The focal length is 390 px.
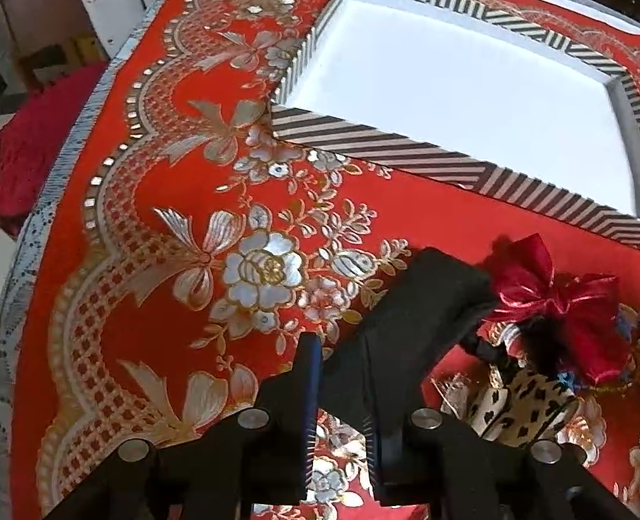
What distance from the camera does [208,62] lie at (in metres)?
0.31

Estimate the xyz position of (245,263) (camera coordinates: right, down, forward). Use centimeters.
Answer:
(-4.6, 0.2, 23.3)

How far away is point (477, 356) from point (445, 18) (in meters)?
0.34

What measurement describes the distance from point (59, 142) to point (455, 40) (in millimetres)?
817

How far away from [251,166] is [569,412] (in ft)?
0.80

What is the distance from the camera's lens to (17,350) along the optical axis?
20.2 cm

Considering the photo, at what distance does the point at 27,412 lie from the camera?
0.613 ft

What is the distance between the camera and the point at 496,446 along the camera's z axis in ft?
0.23

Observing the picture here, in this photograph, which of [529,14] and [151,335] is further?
[529,14]

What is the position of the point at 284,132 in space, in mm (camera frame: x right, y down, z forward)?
(-26, -89, 261)

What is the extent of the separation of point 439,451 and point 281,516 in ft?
0.50

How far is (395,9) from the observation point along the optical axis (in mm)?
348

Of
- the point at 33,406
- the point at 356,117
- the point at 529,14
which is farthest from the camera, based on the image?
the point at 529,14

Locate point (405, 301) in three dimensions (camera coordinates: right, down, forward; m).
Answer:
(0.043, 0.021, 0.196)

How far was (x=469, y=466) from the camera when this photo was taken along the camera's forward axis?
62mm

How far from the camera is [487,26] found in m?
0.33

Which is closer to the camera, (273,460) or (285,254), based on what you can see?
(273,460)

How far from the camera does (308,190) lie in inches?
10.05

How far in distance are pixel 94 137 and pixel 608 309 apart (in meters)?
0.40

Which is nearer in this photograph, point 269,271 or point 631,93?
point 269,271

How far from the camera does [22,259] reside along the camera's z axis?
23.0cm

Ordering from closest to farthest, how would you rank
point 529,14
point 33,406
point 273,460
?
point 273,460, point 33,406, point 529,14

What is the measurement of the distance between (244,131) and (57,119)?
77.3 cm
